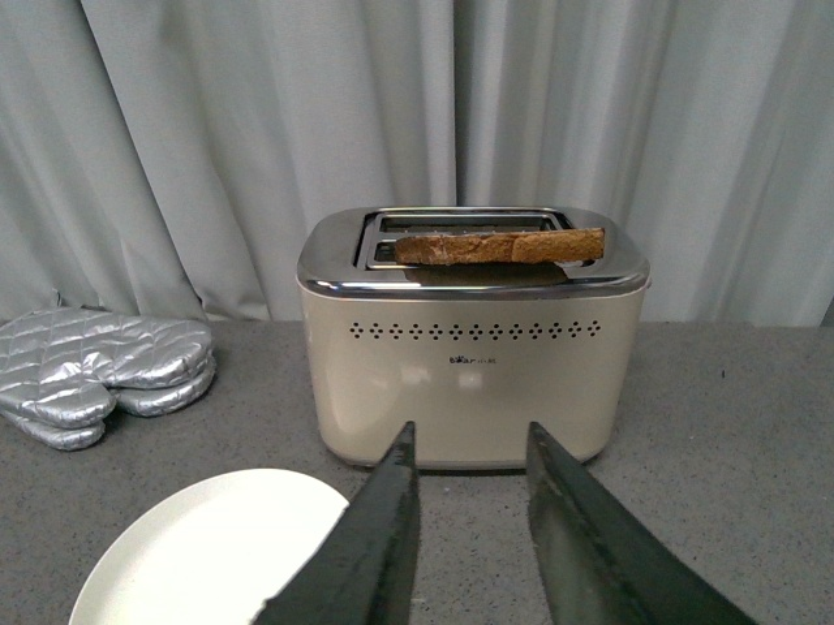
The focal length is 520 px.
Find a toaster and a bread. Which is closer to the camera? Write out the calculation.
Toaster: at (471, 352), depth ~ 35.6 cm
Bread: at (551, 246), depth ~ 28.1 cm
Depths: 28.1 < 35.6
Answer: bread
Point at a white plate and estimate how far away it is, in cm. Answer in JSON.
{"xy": [222, 546], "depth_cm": 37.4}
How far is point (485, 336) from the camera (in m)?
0.349
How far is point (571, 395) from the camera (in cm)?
38.0
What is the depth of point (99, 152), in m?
0.526
